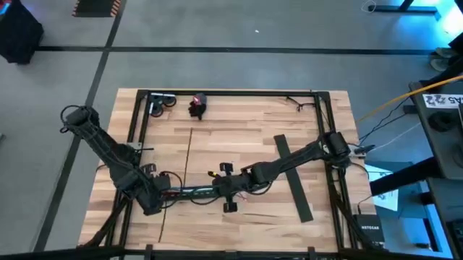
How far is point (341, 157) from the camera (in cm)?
67.9
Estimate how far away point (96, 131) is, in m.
0.675
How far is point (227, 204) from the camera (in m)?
0.818
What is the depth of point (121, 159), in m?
0.898
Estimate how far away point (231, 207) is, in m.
0.820
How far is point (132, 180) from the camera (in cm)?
65.8
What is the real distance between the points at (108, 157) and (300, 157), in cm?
55.9
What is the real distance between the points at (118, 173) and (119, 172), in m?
0.004
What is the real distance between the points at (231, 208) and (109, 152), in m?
0.439
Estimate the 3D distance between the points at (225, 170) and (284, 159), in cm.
25.1
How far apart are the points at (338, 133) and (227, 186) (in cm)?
38.0
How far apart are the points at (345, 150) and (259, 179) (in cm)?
27.1
